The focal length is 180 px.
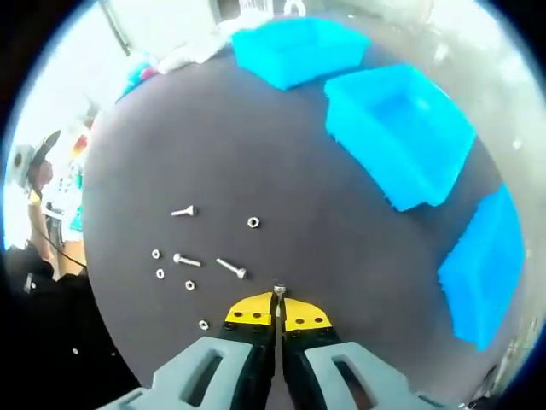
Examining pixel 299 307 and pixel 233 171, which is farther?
pixel 233 171

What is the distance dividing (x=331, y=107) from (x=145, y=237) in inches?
8.12

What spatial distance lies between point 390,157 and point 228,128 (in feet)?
0.488

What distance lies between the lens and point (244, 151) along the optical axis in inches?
6.07

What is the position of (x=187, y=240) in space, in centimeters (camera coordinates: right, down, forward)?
(-8.1, 2.5, 13.6)

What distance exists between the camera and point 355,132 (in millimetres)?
125

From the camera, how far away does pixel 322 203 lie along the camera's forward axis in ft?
0.458

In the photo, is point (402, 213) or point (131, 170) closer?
point (402, 213)

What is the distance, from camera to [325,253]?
0.130 m

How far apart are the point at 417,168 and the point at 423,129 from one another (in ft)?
0.440

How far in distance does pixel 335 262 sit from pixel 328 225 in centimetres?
2.8

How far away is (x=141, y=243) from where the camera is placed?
136 millimetres

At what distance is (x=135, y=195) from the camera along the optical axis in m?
0.150

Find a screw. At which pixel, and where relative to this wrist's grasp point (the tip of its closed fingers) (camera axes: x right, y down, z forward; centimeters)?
[278, 293], offset (-1.5, 0.3, -0.9)

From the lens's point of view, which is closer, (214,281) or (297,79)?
(214,281)

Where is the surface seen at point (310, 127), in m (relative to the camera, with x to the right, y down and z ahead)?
(0.026, -0.079, 0.159)

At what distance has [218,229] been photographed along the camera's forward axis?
0.451 feet

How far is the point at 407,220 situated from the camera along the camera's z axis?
0.133m
